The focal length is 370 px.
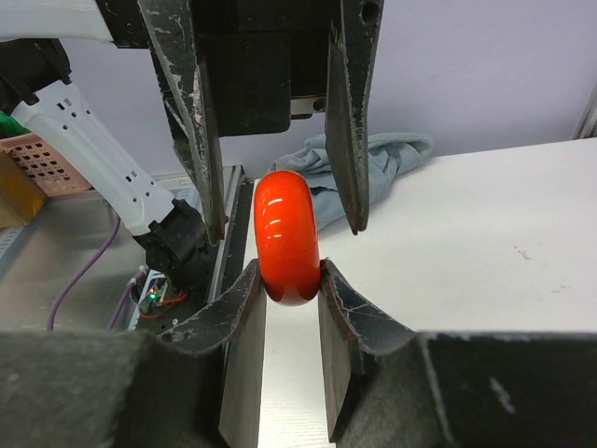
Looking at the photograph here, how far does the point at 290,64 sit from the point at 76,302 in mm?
606

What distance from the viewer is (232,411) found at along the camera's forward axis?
0.219 feet

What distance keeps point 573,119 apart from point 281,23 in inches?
31.99

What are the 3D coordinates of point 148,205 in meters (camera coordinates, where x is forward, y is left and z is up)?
(0.466, 0.192, 0.025)

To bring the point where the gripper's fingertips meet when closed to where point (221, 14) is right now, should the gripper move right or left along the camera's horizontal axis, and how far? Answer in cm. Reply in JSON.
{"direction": "left", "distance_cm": 3.0}

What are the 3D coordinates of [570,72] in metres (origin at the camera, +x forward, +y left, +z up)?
(0.660, -0.498, 0.280)

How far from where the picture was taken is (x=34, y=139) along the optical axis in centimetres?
70.5

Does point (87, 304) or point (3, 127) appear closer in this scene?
point (87, 304)

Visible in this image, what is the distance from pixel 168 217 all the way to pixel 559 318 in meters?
0.524

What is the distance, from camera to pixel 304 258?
0.114m

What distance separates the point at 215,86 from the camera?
6.60 inches

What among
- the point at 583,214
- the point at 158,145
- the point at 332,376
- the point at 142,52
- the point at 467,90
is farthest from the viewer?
the point at 158,145

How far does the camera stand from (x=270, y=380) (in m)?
0.461

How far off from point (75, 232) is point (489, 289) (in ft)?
2.490

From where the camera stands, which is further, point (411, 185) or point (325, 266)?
point (411, 185)

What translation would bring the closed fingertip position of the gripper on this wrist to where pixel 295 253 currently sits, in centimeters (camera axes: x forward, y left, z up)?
(-3.7, -0.1, 0.8)

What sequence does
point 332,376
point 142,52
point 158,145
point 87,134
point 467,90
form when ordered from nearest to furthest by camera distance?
1. point 332,376
2. point 87,134
3. point 142,52
4. point 467,90
5. point 158,145

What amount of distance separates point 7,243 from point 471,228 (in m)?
0.896

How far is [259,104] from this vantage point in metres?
0.177

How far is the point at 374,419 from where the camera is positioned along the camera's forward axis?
0.057 meters

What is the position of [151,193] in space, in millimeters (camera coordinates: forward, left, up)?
(471, 190, 41)

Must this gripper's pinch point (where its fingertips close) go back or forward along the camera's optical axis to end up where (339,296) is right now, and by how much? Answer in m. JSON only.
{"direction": "back", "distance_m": 0.046}

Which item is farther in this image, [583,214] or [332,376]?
[583,214]

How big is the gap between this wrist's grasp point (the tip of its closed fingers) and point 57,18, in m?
0.287

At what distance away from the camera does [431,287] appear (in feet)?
1.701

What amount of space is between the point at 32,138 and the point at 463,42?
2.697 ft

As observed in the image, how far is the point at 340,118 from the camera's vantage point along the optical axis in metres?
0.150
